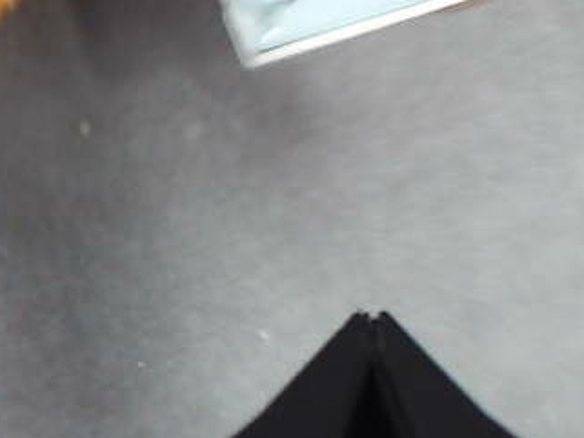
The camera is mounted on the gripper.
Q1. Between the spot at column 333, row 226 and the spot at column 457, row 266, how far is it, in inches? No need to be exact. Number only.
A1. 2

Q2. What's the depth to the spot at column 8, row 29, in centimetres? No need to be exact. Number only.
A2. 29

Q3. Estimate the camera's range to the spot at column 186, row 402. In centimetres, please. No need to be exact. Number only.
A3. 29

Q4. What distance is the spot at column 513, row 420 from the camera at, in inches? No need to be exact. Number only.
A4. 12

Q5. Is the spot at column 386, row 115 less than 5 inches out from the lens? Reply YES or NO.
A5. NO.

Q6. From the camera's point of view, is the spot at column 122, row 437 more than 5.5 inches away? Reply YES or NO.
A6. YES.

